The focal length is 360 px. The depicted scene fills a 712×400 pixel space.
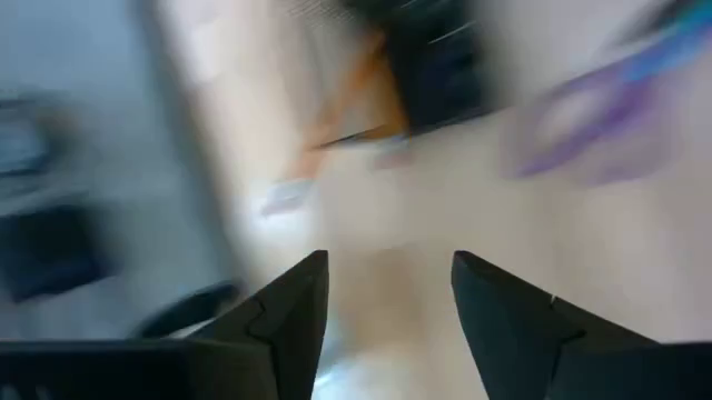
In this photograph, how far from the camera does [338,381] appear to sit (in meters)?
0.395

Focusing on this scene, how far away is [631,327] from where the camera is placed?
9.74 inches

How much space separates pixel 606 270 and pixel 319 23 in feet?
1.025

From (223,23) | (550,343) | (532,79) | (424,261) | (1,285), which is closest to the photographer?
(550,343)

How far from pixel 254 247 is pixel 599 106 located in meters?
0.363

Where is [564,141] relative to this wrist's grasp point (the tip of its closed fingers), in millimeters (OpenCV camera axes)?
(133, -62, 140)

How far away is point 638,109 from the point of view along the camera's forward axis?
224 mm

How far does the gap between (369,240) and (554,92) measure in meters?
0.194

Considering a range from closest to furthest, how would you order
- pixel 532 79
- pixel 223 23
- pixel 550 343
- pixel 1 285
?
pixel 550 343
pixel 532 79
pixel 223 23
pixel 1 285

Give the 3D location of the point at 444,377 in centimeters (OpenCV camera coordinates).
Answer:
(7.9, 16.0, 32.9)

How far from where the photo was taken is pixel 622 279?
9.66 inches

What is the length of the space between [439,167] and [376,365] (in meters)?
0.212

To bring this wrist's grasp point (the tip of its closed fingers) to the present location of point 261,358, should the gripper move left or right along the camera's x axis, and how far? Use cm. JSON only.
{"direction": "left", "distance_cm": 2.4}

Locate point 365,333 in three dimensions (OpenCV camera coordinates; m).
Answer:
(0.007, 0.133, 0.367)

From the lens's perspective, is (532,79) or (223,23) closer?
(532,79)

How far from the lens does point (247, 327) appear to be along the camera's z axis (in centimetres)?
6.1

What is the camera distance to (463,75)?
0.827ft

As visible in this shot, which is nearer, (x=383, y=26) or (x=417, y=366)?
(x=383, y=26)

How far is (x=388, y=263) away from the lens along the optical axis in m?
0.339

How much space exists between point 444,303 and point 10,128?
285.2cm

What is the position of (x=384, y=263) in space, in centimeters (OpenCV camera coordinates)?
(2.4, 5.7, 34.1)

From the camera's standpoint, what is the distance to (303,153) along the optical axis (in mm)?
370

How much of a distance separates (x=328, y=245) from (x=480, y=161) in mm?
172

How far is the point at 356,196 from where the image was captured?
34.5 centimetres

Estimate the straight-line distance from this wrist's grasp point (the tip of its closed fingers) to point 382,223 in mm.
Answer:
226

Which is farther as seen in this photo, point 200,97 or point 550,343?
point 200,97

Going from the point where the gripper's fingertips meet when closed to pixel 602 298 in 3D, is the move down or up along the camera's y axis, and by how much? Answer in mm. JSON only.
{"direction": "down", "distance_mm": 49}
